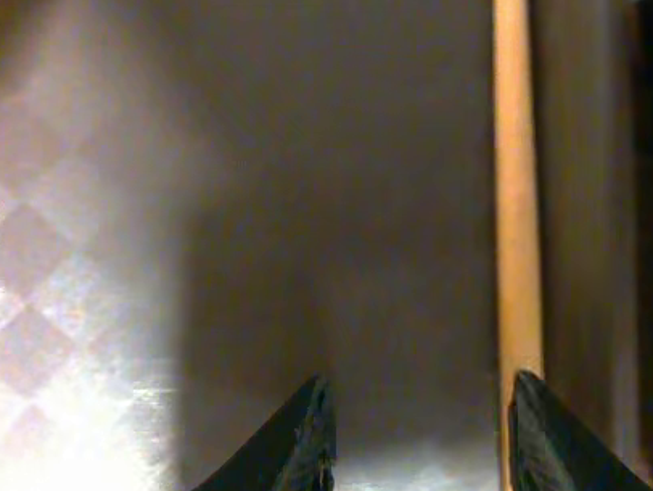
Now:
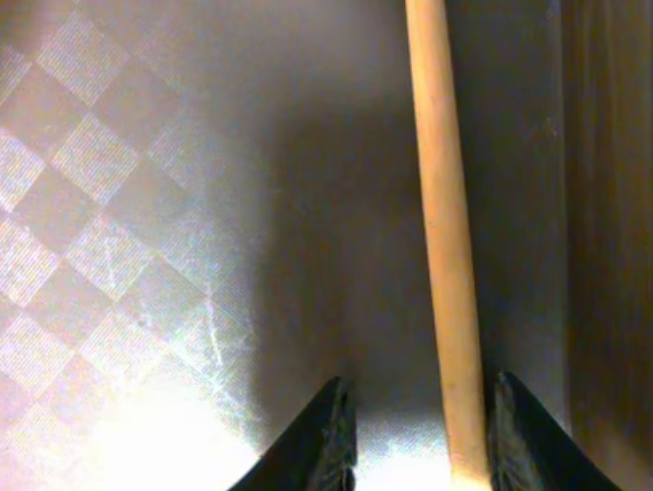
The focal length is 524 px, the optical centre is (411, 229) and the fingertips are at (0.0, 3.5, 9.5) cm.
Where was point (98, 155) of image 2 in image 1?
[79, 194]
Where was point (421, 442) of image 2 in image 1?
[394, 488]
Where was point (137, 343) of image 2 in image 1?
[102, 392]
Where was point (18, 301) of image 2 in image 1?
out of view
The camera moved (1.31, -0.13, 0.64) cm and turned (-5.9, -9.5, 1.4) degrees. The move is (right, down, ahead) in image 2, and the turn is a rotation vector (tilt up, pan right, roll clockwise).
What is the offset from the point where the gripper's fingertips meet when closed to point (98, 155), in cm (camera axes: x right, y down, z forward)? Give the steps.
Match in image 1: (79, 194)
Lens distortion: small
With the camera's turn undone = (79, 194) rotated by (5.9, 9.5, -1.4) degrees = (186, 151)
Parallax in x = 186 - 98 = 88 px
Pixels from centre = 186 - 411 = -225 px
Depth = (focal length * move right - pixels from centre * move ahead) / parallax = (524 * 1.31 - (-225) * 0.64) / 88 = (686.44 - (-144)) / 88 = 830.44 / 88 = 9.4 cm
Right of the camera = (x - centre x) * depth / focal length = (98 - 411) * 9.4 / 524 = -5.6 cm
Down from the camera = (y - centre y) * depth / focal length = (155 - 229) * 9.4 / 524 = -1.3 cm
Offset = (right, down, depth) - fingertips = (-5.6, -1.3, 9.4) - (0.0, 3.5, 9.5) = (-5.6, -4.8, -0.1) cm
Is that point where the fingertips would close? no
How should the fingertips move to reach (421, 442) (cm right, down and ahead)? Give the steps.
Match in image 1: (394, 488)
Lens distortion: small
With the camera's turn undone = (394, 488) rotated by (5.9, 9.5, -1.4) degrees = (486, 425)
Parallax in x = 486 - 421 = 65 px
Pixels from centre = 486 - 411 = 75 px
Depth = (focal length * move right - pixels from centre * move ahead) / parallax = (524 * 1.31 - 75 * 0.64) / 65 = (686.44 - 48) / 65 = 638.44 / 65 = 9.8 cm
Right of the camera = (x - centre x) * depth / focal length = (421 - 411) * 9.8 / 524 = 0.2 cm
Down from the camera = (y - centre y) * depth / focal length = (442 - 229) * 9.8 / 524 = 4.0 cm
Offset = (right, down, depth) - fingertips = (0.2, 4.0, 9.8) - (0.0, 3.5, 9.5) = (0.2, 0.5, 0.3) cm
Is that point where the fingertips would close? yes
